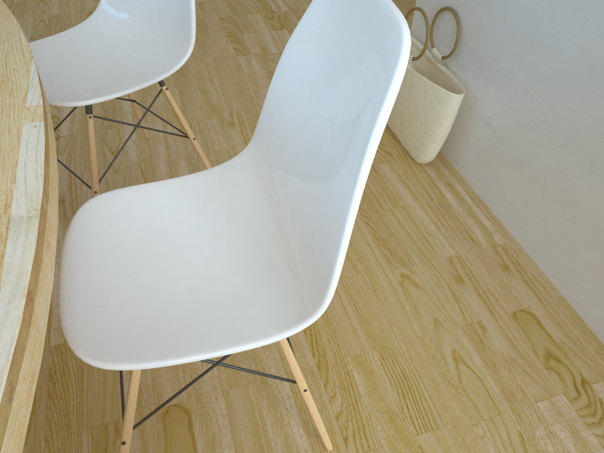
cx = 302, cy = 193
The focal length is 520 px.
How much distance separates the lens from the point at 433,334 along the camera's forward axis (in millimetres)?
1333

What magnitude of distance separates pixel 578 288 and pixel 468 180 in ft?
1.74

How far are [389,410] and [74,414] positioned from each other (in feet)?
2.30

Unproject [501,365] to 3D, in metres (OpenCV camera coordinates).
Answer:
(0.49, 0.42, 1.27)

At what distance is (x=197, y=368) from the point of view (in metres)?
1.24

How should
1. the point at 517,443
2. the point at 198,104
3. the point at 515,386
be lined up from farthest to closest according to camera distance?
the point at 198,104 > the point at 515,386 > the point at 517,443

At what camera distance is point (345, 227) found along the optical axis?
679mm

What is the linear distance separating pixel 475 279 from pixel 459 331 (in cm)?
19

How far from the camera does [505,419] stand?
1.17 m

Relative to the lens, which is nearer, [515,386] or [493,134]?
[515,386]

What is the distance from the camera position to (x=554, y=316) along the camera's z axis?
1.38 metres

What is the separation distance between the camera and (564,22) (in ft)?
4.13

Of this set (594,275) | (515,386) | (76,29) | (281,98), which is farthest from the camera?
(76,29)

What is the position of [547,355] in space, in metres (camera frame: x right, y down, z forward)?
(0.61, 0.40, 1.30)

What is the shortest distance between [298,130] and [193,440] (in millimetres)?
711

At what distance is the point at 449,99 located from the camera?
1.62 m

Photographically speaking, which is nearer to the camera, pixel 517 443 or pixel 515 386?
pixel 517 443

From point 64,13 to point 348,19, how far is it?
2469 mm

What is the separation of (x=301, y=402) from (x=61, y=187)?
41.8 inches

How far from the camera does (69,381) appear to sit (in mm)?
1208

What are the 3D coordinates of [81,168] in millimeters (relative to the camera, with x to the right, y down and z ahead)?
(-754, -86, 1783)

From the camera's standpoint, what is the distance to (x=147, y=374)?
1.23 meters

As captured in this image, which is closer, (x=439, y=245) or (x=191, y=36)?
(x=191, y=36)
